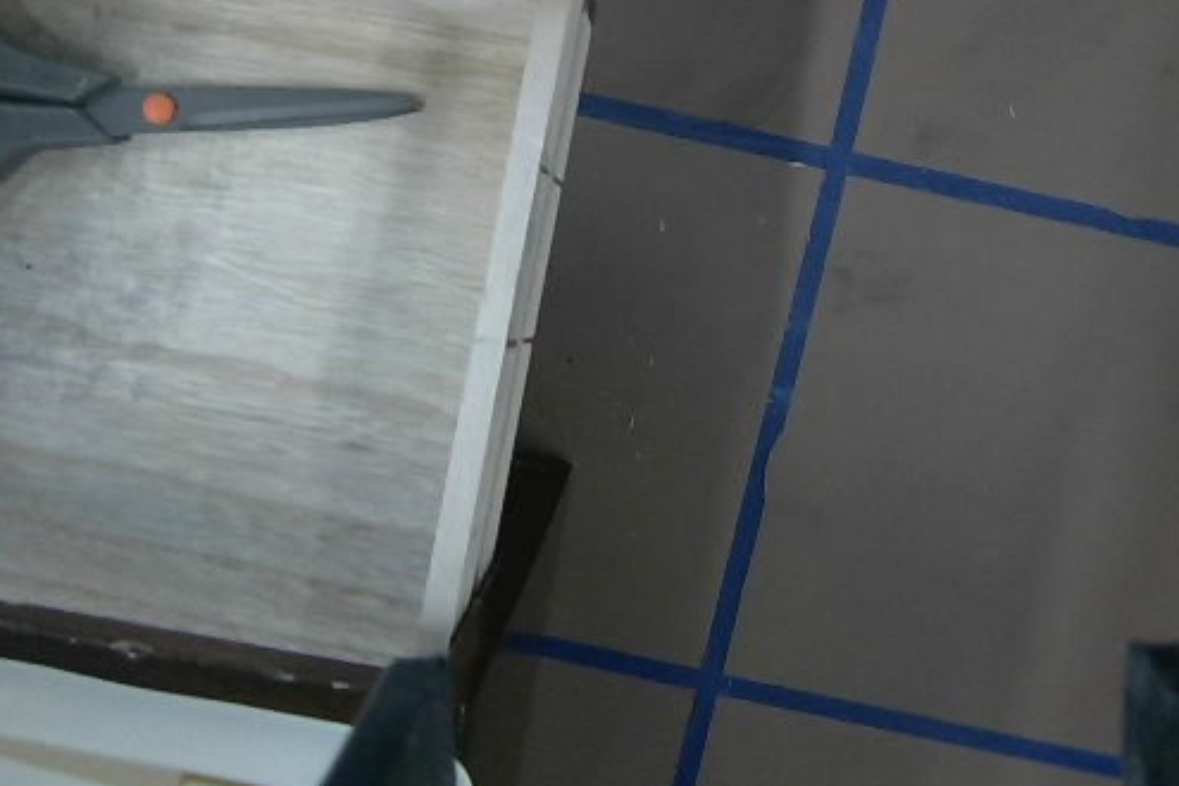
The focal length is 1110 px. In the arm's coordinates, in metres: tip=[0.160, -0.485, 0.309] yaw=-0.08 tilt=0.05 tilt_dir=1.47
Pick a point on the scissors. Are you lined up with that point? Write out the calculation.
Scissors: at (8, 103)
Where the gripper would land: (732, 368)
Gap right in the picture ≈ -0.229 m
Gap up in the picture ≈ 0.106 m
Picture right, in the arm's axes = (cos(yaw), sin(yaw)) = (cos(-0.08), sin(-0.08)) = (0.997, -0.080)
Picture up, in the arm's axes = (-sin(yaw), cos(yaw)) = (0.080, 0.997)
Move = gap right × picture right + gap up × picture up = -0.229 × (0.997, -0.080) + 0.106 × (0.080, 0.997) = (-0.220, 0.124) m
Target = tip + move = (0.160, -0.485) + (-0.220, 0.124) = (-0.060, -0.361) m
Length of the move = √((-0.220)² + 0.124²) = 0.253 m
Lined up (within 0.02 m)? 0.253 ≥ 0.02, so no
